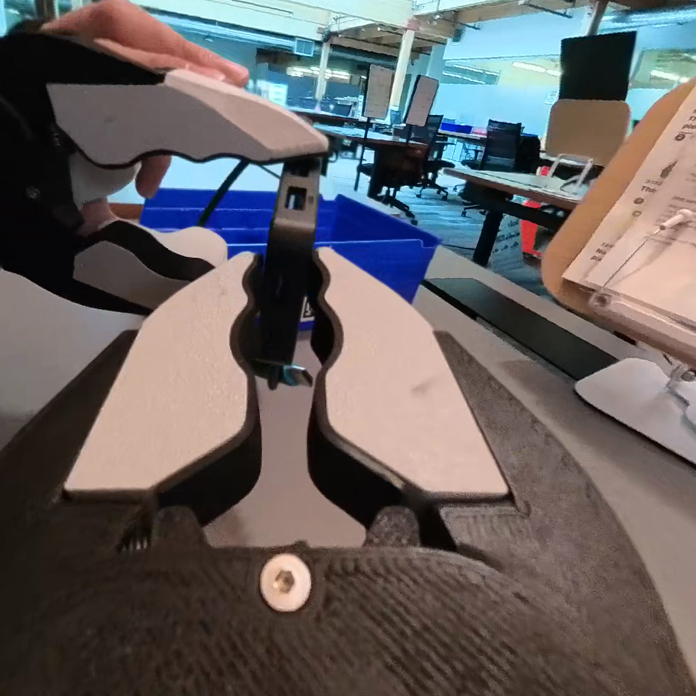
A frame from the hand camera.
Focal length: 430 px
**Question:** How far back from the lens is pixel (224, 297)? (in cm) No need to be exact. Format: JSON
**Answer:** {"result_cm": 10}

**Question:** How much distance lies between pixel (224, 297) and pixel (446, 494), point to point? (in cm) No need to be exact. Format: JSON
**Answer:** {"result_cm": 6}

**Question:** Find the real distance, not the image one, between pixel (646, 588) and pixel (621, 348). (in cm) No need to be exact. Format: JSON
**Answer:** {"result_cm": 59}

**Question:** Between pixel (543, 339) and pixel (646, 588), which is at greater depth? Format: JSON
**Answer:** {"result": "pixel (543, 339)"}

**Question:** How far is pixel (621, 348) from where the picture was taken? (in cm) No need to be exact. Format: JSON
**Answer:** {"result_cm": 58}

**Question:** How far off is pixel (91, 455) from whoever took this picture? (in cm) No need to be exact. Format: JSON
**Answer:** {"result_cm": 7}

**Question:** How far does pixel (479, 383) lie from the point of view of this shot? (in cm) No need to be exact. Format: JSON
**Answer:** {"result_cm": 9}

